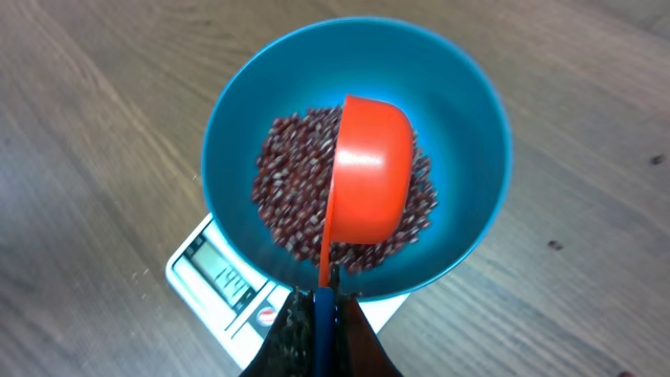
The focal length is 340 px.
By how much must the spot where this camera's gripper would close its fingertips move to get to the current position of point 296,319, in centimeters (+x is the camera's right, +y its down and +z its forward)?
(-0.7, -0.7, -2.3)

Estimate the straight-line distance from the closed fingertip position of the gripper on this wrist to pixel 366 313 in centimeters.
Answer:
14.9

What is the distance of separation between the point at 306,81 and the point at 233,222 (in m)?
0.113

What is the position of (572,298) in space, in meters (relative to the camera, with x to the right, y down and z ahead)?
(0.172, 0.080, 0.241)

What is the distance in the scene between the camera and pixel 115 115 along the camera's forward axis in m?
0.338

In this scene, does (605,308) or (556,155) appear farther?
(556,155)

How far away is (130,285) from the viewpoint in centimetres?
28.1

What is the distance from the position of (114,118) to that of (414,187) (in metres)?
0.300

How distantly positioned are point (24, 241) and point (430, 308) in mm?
358

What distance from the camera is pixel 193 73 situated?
0.343 m

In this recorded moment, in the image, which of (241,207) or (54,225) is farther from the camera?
(54,225)

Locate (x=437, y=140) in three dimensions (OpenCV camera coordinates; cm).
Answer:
(7.3, -3.2, 23.7)

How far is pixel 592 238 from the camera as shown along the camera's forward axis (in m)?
0.252

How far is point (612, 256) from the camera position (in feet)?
0.810

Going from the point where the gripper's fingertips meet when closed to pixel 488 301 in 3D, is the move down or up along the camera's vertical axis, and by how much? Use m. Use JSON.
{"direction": "down", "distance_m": 0.048}

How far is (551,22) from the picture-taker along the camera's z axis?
31.6cm

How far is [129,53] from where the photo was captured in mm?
362

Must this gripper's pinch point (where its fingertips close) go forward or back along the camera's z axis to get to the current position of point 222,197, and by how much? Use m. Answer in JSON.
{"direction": "forward", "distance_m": 0.104}

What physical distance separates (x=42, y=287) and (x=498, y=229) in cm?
38.2

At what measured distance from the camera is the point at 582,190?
26.4 cm

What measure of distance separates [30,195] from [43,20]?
0.221 metres

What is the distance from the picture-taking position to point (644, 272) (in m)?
0.241

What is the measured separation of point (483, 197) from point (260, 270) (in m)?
0.124

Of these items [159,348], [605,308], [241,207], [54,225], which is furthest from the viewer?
[54,225]

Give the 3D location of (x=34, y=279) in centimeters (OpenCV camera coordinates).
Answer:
(-25.9, 8.0, 29.2)

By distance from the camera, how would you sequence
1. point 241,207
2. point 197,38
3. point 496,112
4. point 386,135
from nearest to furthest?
1. point 386,135
2. point 496,112
3. point 241,207
4. point 197,38
